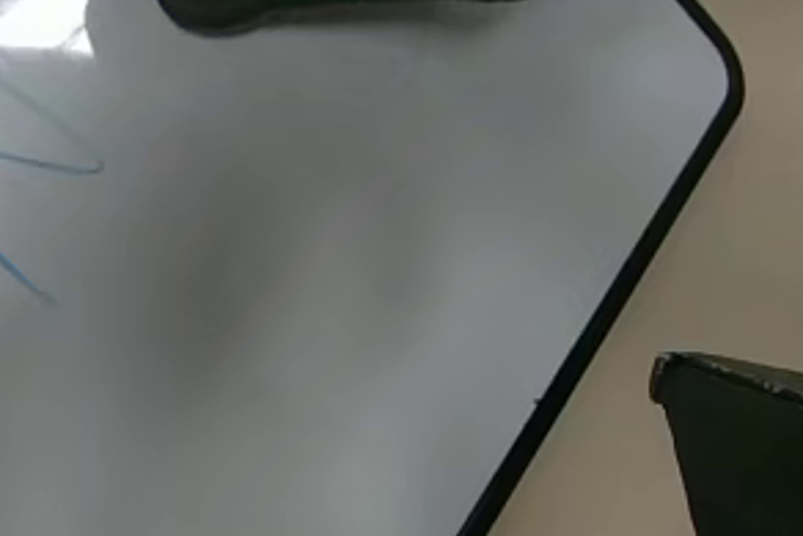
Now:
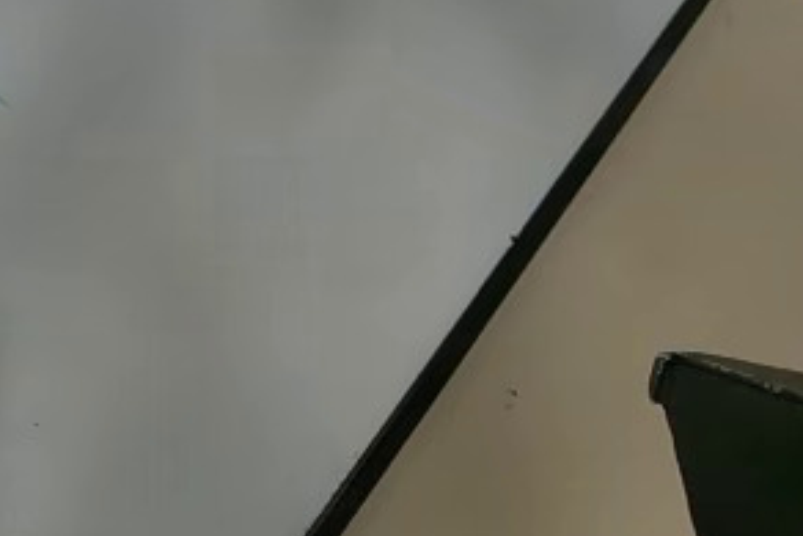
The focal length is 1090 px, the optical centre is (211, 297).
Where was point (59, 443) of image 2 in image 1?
out of view
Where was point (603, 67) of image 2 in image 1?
[615, 231]
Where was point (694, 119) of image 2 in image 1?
[705, 274]
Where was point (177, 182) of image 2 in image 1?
[216, 370]
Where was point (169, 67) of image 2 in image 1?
[205, 260]
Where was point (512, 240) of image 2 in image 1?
[536, 405]
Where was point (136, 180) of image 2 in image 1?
[177, 370]
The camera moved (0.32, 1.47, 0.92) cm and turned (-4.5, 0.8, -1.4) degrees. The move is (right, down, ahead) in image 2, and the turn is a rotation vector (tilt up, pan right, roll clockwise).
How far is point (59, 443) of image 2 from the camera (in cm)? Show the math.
In image 1: out of view, so can't triangulate
Depth ≈ 14.3 cm
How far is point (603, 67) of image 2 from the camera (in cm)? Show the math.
In image 1: (615, 231)
Lens distortion: small
Corrected for the turn = (615, 231) rotated by (4.5, -0.8, 1.4) degrees = (603, 155)
Disparity in y = 155 − 67 = 88 px
Pixels from centre = 155 − 297 = -142 px
Depth = (focal length × move down − pixels from centre × move ahead) ÷ disparity = (1090 × 1.47 − (-142) × 0.92) ÷ 88 = (1602.3 − (-130.64)) ÷ 88 = 1732.94 ÷ 88 = 19.7 cm
